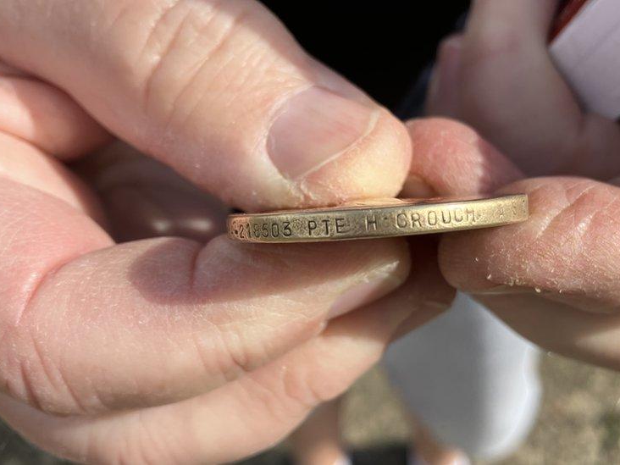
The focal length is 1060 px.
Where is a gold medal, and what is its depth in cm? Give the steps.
Location: (379, 219)
Edge pixels: (227, 229), (527, 209)
Size in the image = √((527 − 227)² + (229 − 209)²) = 301 px
Real size ≈ 3.5 cm
Distance = focal length × real size ÷ size in the image = 1060 × 3.5 ÷ 301 = 12.3 cm
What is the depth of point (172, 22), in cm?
14.8
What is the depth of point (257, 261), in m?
0.146
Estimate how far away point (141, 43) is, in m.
0.149
